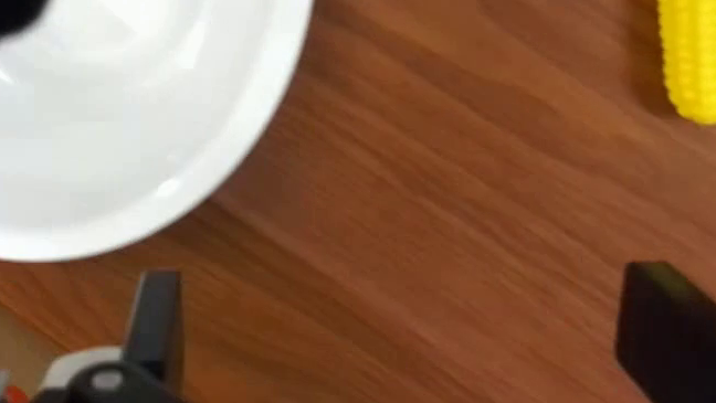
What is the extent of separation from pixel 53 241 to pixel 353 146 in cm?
12.3

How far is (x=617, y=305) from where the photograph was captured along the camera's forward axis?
1.088 feet

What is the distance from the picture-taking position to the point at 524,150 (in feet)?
1.055

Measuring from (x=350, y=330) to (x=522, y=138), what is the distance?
108 millimetres

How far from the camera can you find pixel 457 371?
13.72 inches

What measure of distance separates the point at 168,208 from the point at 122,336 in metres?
0.123

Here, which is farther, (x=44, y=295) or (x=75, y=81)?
(x=44, y=295)

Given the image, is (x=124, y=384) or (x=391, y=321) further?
(x=391, y=321)

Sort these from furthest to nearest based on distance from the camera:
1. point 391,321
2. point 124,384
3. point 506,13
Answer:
1. point 391,321
2. point 506,13
3. point 124,384

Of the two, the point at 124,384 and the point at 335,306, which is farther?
the point at 335,306

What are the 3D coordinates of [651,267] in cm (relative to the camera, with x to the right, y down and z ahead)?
(5.5, 1.3, 16.0)

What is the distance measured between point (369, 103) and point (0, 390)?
236mm

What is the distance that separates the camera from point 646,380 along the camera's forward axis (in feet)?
0.520

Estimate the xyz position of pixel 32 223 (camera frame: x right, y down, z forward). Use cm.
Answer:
(-11.9, 0.8, 28.6)

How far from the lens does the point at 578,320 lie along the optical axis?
1.100 ft

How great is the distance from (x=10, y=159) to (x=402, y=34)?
161mm

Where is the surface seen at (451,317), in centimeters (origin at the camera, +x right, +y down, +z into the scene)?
(3.8, 4.8, 34.3)

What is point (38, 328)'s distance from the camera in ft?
1.225

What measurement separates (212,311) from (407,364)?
8.8 cm

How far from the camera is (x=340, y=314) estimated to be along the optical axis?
13.75 inches

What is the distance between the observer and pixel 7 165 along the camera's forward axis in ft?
1.002

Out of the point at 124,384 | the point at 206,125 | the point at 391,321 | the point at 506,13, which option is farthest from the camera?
the point at 391,321

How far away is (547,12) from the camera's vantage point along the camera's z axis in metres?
0.309
